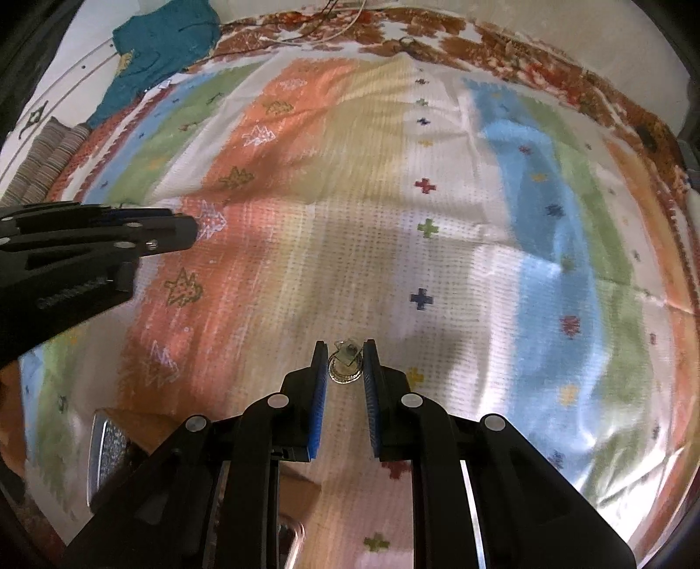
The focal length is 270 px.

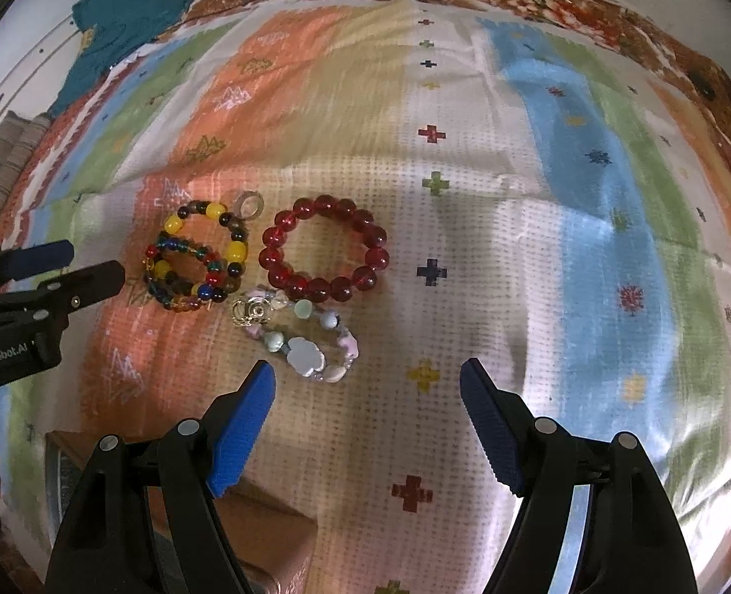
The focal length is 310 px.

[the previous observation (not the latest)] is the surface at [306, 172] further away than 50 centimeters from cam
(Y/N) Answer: N
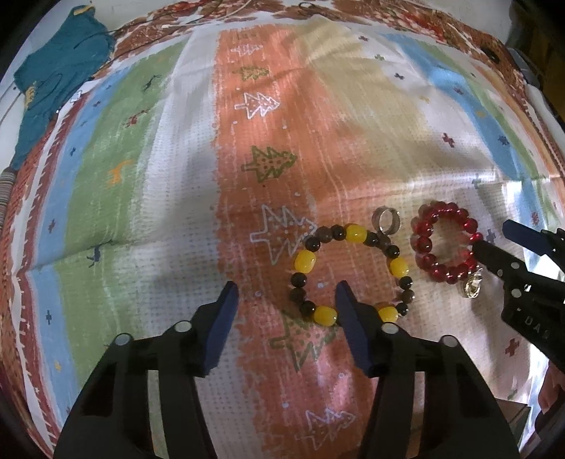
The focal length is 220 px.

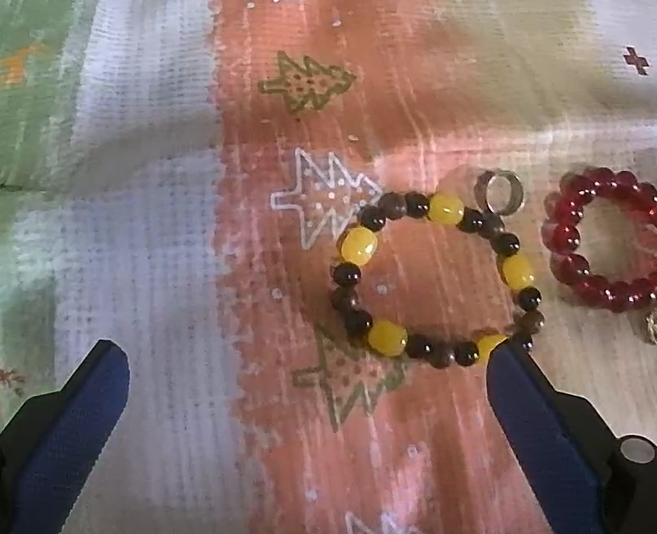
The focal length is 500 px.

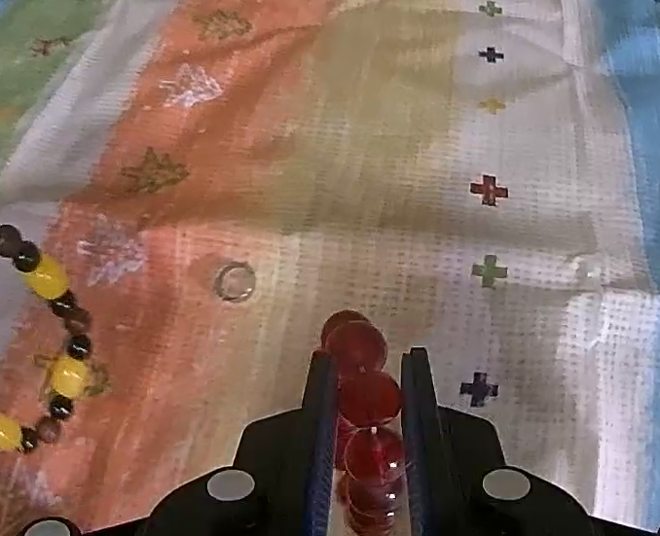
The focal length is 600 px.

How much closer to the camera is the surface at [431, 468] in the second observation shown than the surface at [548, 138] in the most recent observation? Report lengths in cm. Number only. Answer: 19.3
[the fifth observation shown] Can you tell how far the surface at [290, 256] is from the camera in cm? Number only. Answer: 29.0
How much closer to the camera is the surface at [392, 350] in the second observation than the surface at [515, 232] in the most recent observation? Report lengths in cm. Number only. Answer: 13.5
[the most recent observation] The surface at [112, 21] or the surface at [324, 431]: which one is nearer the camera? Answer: surface at [324, 431]
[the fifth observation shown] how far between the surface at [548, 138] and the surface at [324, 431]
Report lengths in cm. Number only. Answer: 27.2
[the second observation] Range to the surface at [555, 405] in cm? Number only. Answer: 13.4
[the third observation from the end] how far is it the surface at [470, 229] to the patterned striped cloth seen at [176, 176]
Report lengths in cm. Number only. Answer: 24.8
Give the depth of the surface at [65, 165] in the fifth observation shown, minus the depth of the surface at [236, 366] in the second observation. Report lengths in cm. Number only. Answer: 18.4
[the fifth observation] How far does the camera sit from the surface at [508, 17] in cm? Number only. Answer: 38.3
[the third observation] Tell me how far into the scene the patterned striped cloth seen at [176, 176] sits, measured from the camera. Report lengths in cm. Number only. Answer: 15.2
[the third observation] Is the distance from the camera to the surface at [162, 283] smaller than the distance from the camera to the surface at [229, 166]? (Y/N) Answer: Y
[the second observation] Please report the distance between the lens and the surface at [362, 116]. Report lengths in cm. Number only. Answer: 20.6
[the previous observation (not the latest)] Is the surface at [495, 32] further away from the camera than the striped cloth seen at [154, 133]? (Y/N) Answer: Y
